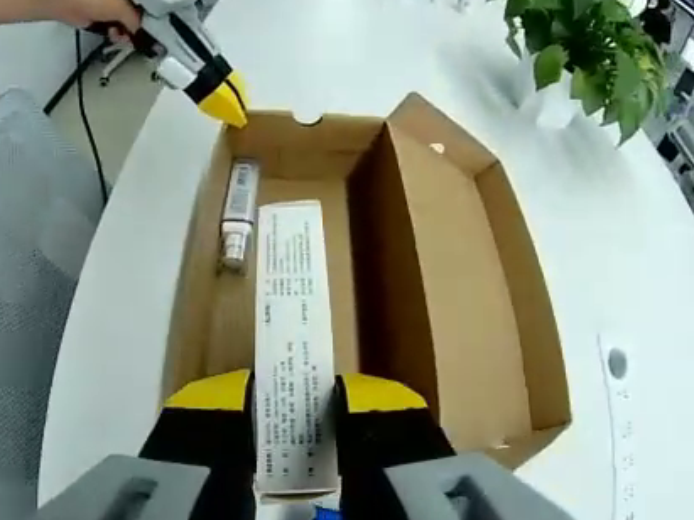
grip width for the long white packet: 1.0 inches.
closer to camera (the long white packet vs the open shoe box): The long white packet.
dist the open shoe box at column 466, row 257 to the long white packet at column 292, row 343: 8.9 inches.
